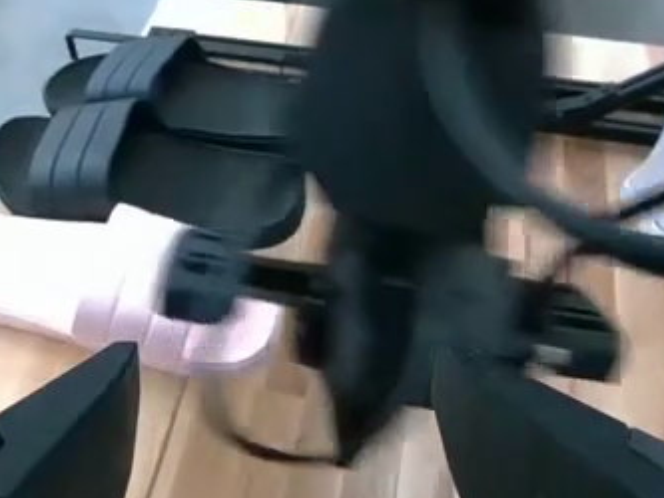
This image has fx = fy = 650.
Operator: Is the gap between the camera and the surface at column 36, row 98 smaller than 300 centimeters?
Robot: Yep
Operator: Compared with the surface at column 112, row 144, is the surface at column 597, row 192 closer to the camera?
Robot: Nope
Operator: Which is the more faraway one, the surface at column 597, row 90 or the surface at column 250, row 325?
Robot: The surface at column 597, row 90
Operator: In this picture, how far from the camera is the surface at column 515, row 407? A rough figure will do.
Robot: 8 centimeters
